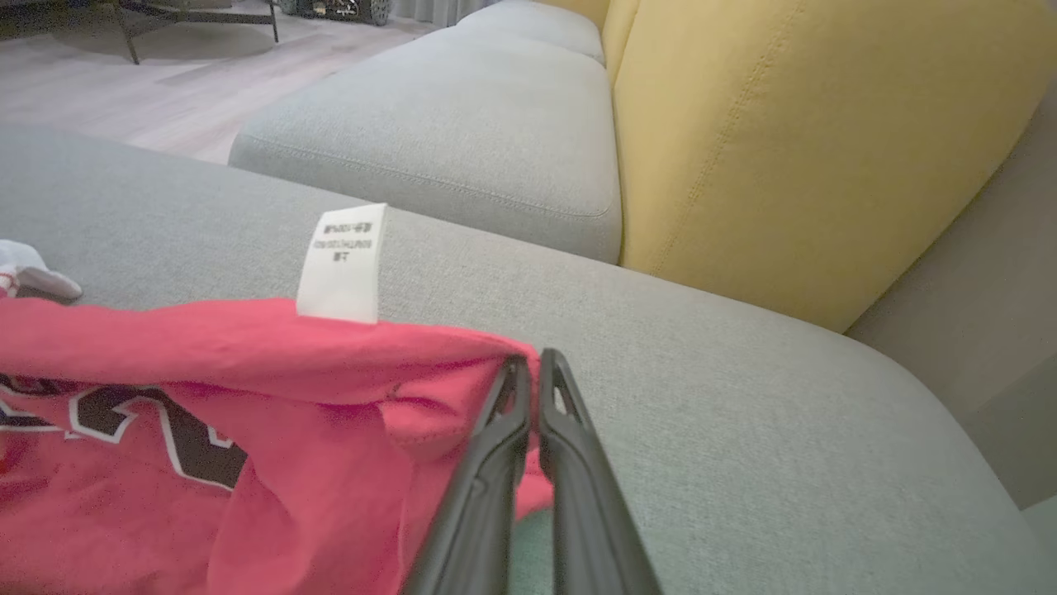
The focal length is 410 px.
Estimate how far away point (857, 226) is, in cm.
43.3
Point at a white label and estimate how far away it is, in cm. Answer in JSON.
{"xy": [339, 273], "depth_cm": 11.1}
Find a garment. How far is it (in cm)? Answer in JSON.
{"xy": [104, 449], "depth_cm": 15.7}
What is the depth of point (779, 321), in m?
0.405
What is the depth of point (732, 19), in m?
0.416
